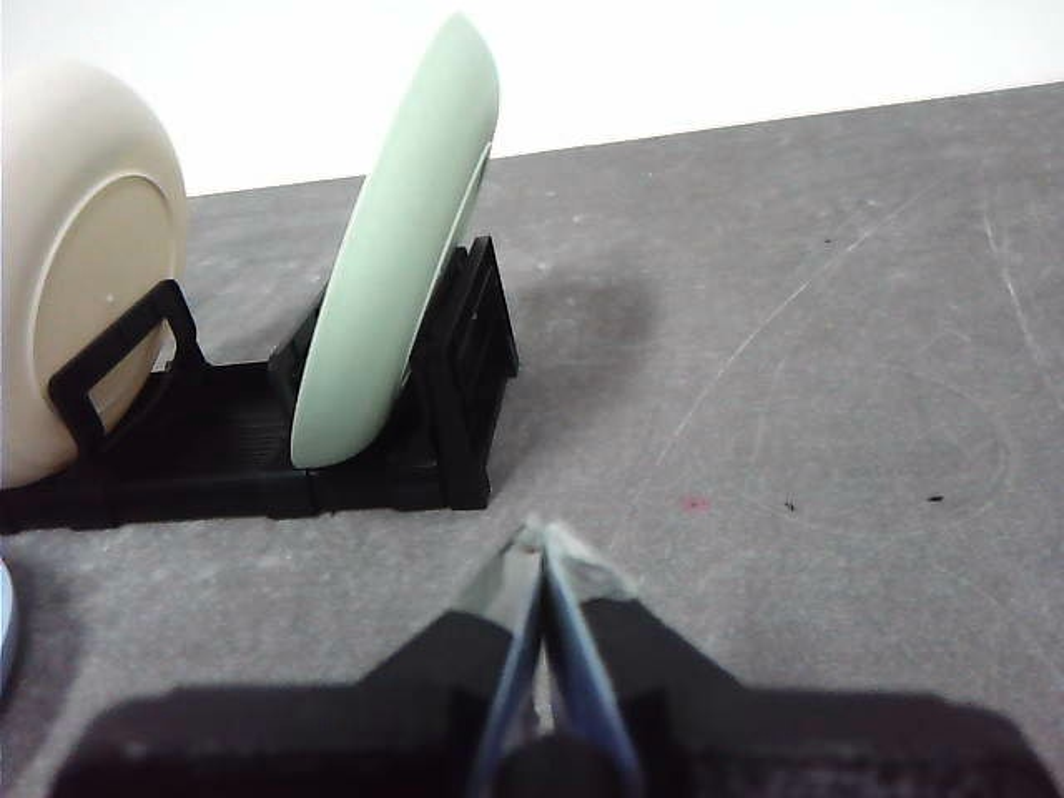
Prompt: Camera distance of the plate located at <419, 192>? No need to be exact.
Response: 24cm.

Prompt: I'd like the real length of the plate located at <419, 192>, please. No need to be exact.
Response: 17cm.

